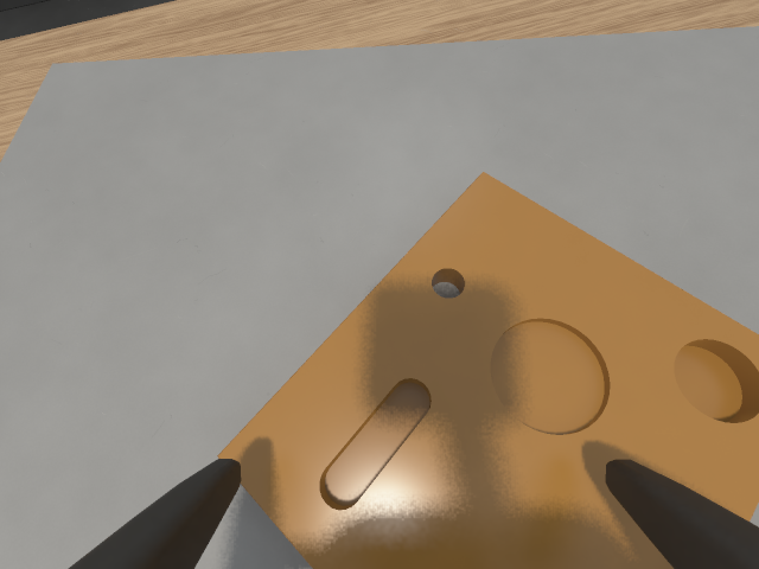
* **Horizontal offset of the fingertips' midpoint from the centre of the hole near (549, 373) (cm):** 6
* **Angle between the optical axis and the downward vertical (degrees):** 24
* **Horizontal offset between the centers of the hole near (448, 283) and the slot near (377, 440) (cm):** 7
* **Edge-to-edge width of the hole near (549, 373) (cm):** 4
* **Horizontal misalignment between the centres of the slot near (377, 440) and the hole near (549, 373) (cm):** 7
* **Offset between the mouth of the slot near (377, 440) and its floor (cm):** 1
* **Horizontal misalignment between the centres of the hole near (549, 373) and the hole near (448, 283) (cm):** 5
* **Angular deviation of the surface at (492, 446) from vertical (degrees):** 90
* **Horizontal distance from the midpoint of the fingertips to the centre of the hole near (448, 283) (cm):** 7
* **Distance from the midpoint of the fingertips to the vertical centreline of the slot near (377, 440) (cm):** 2
